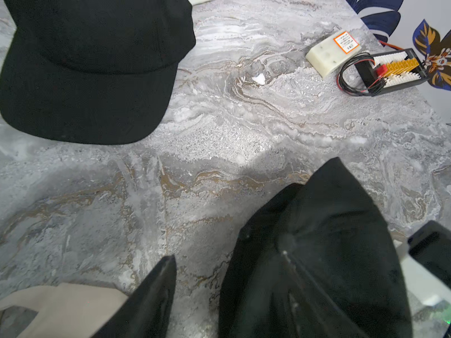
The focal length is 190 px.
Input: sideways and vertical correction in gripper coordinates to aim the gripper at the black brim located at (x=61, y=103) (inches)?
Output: left: 7.0 in, up: 1.9 in
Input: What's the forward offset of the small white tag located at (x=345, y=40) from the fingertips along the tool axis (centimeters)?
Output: 32.1 cm
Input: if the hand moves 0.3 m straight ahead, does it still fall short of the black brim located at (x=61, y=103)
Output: no
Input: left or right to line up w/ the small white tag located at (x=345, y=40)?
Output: right
